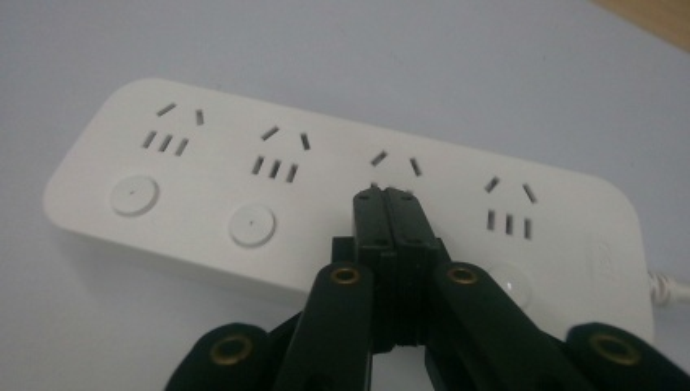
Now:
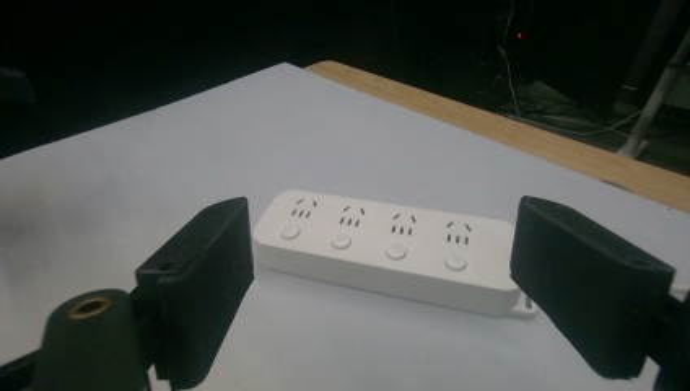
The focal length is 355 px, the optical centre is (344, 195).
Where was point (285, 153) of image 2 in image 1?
out of view
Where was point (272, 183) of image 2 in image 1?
[137, 49]
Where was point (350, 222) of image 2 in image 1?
[277, 170]
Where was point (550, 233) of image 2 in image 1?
on the gripper
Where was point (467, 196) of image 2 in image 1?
[506, 95]
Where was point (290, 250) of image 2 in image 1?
[131, 246]
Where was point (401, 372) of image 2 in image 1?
out of view
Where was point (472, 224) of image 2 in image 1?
[540, 185]
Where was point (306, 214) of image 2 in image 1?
[178, 145]
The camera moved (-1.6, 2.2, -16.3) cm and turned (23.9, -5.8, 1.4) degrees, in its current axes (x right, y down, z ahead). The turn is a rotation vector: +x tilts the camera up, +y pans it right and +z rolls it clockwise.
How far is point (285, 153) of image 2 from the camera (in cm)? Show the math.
Match in image 1: out of view, so can't triangulate
Estimated depth ≈ 42.4 cm
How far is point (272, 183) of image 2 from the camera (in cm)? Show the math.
Match in image 1: (137, 49)
Lens distortion: small
Without the rotation = (137, 49) rotated by (-23.9, 5.8, -1.4) degrees = (194, 212)
Shift in x = 194 − 272 = -78 px
Pixels from centre = 194 − 344 = -150 px
Depth = (focal length × move right − pixels from centre × move ahead) ÷ shift = (355 × (-1.6) − (-150) × (-16.3)) ÷ (-78) = (-568 − 2445) ÷ (-78) = -3013 ÷ (-78) = 38.6 cm
